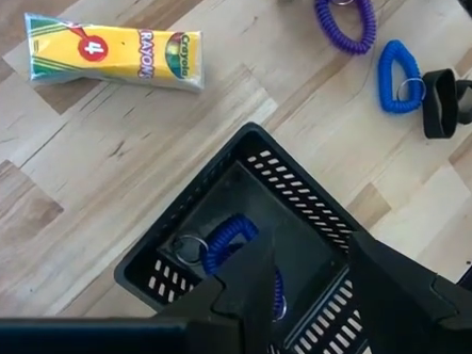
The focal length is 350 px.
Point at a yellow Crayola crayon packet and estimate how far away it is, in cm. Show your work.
Position in the image: (134, 55)
Endpoints: (111, 79), (117, 27)
Apparent span = √((117 - 111)² + (79 - 27)²) = 52 px
Actual span ≈ 3.0 cm
Distance = focal length × actual span / apparent span = 350 × 3.0 / 52 = 20.2 cm
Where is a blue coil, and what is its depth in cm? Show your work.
Position in the image: (395, 52)
Endpoints: (396, 40), (404, 114)
Apparent span = √((404 - 396)² + (114 - 40)²) = 74 px
Actual span ≈ 5.8 cm
Distance = focal length × actual span / apparent span = 350 × 5.8 / 74 = 27.4 cm
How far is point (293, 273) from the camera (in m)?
0.268
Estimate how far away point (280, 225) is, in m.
0.261
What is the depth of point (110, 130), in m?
0.224
